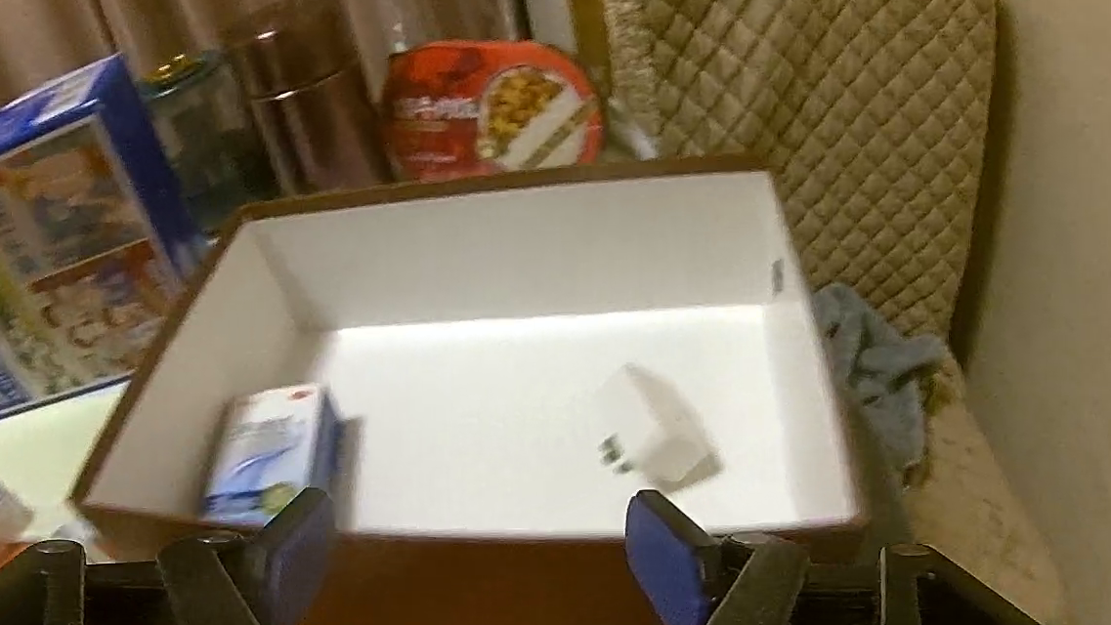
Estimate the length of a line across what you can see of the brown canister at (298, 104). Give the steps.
Real span ≈ 10.2 cm
Endpoints: (254, 121), (366, 80)
Span in the image = √((366 − 254)² + (121 − 80)²) = 119 px
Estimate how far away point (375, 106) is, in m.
0.62
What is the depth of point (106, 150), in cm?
42.3
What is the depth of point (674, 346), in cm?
45.7
